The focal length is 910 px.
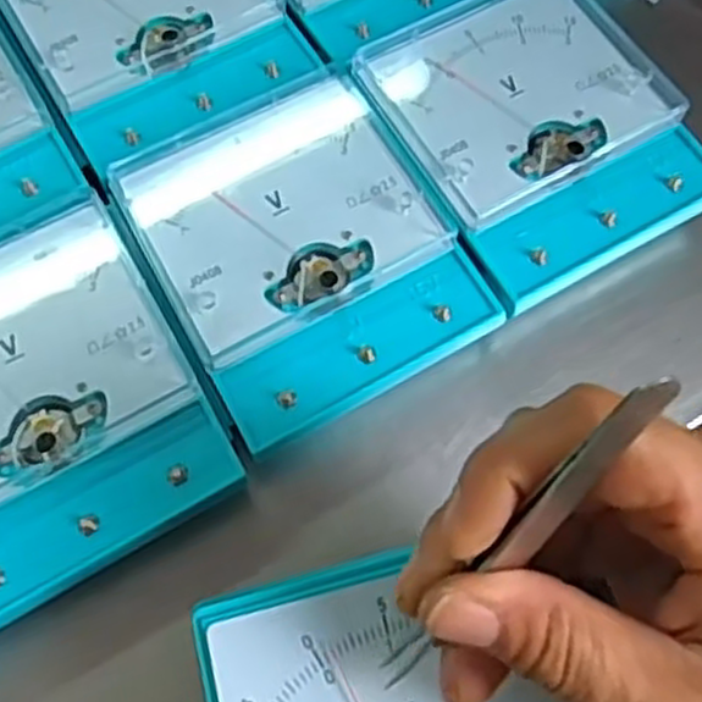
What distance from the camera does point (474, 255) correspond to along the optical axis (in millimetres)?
321

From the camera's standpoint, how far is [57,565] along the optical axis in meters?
0.29

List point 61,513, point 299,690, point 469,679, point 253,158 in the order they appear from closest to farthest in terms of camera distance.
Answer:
point 469,679, point 299,690, point 61,513, point 253,158

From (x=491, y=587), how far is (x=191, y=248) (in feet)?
0.53

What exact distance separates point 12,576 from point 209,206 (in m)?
0.13

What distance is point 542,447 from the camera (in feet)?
0.62

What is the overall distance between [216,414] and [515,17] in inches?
7.64

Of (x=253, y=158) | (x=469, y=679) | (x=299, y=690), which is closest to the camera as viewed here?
(x=469, y=679)

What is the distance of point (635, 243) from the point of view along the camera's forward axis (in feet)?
1.08

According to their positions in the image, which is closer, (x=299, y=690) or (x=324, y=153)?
(x=299, y=690)

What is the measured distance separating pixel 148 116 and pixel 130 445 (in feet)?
0.40

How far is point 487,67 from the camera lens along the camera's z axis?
13.45 inches

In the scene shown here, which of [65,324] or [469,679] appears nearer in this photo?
[469,679]

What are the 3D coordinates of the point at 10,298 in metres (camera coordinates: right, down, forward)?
(-0.115, -0.018, 0.303)

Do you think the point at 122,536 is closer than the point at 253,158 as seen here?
Yes

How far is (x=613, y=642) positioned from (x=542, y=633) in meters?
0.01

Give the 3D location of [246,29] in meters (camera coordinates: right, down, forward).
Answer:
(-0.042, -0.128, 0.346)

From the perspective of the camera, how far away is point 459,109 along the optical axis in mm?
335

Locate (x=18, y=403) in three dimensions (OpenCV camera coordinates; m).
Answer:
(-0.107, 0.016, 0.293)

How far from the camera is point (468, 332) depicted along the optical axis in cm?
31.6

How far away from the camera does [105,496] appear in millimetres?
291

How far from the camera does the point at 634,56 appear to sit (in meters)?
0.34
